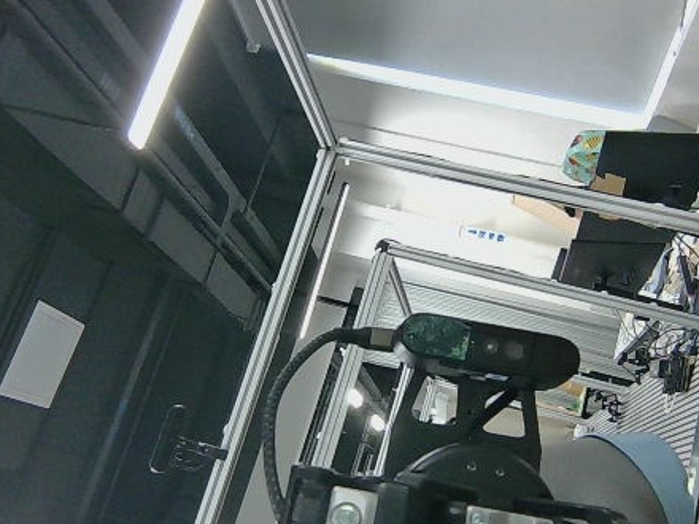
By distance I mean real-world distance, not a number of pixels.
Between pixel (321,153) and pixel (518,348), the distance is 1.1m.
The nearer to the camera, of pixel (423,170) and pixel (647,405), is pixel (423,170).
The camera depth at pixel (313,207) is 1.5m.
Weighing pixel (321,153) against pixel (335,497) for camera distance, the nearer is pixel (335,497).
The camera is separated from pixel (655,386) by 2.3m.
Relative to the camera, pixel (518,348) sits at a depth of 0.3m.
